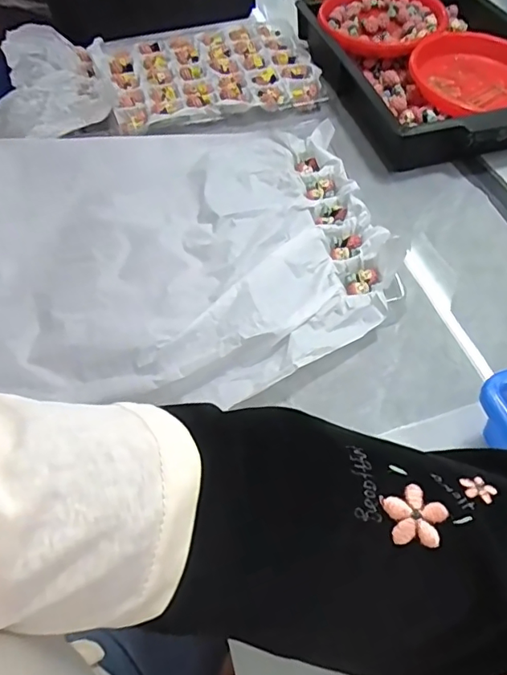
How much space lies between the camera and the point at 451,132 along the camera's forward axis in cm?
57.2

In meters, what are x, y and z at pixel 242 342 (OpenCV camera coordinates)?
(-0.009, 0.004, 0.428)

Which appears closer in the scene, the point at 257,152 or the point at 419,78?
the point at 257,152

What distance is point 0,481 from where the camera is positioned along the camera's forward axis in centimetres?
16.6

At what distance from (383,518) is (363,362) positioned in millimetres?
253

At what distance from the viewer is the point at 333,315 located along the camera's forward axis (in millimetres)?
453

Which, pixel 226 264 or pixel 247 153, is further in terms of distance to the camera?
pixel 247 153

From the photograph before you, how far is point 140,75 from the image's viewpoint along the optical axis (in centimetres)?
75.4

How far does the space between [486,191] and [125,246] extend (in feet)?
1.335

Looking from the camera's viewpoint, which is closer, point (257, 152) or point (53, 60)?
point (257, 152)

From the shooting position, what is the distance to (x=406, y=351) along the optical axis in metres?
0.454

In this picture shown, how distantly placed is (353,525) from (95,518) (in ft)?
0.323

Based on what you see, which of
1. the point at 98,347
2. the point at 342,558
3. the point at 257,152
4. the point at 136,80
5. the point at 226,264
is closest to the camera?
the point at 342,558

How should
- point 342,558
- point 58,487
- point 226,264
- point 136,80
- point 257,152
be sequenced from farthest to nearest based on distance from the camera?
point 136,80 → point 257,152 → point 226,264 → point 342,558 → point 58,487

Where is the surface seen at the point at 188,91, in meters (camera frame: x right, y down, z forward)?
(-0.087, -0.334, 0.709)

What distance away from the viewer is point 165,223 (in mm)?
534

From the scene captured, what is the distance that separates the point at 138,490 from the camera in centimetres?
18.5

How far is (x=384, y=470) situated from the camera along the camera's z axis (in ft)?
0.707

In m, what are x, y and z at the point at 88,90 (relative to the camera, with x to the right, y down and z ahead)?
(-0.227, -0.344, 0.738)

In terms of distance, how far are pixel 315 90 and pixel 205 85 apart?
151mm

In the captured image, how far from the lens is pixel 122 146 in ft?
1.976

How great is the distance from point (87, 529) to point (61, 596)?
0.073 feet

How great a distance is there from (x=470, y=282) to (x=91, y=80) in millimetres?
591
